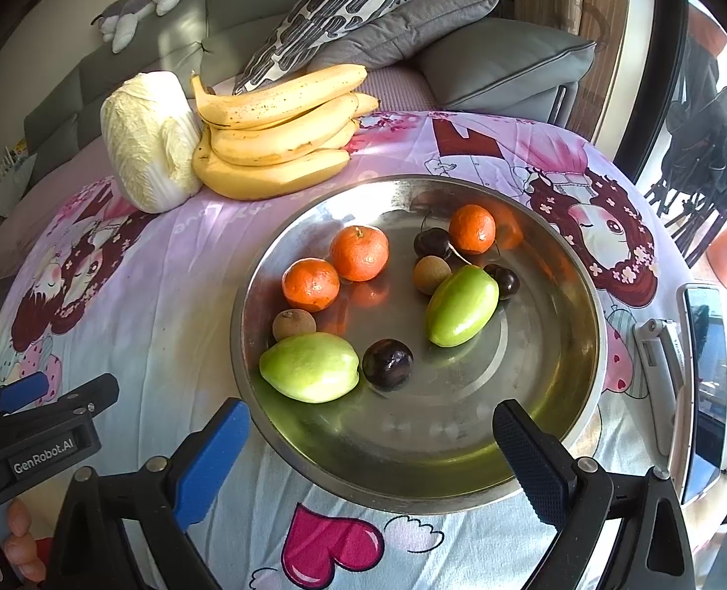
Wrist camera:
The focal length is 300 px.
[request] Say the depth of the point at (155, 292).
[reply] 9.0 inches
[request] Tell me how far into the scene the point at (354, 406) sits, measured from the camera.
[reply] 6.6 inches
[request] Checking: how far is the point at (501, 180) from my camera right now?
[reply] 10.8 inches
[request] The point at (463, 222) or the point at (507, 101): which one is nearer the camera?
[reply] the point at (463, 222)
